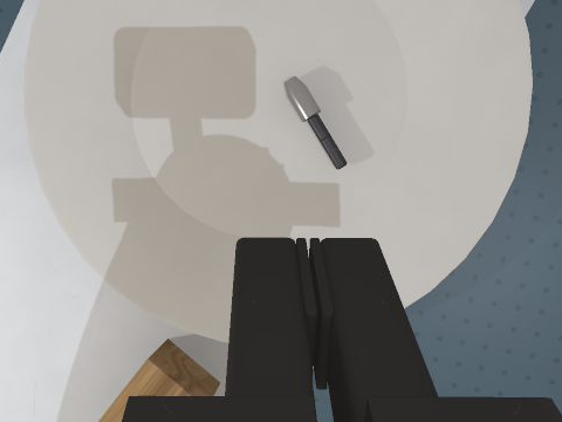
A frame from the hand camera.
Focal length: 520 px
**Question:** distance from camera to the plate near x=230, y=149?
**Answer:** Depth: 10.8 inches.

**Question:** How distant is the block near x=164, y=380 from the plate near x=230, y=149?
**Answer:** About 4.8 inches.

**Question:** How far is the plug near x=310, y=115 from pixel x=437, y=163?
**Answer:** That's roughly 2.6 inches.

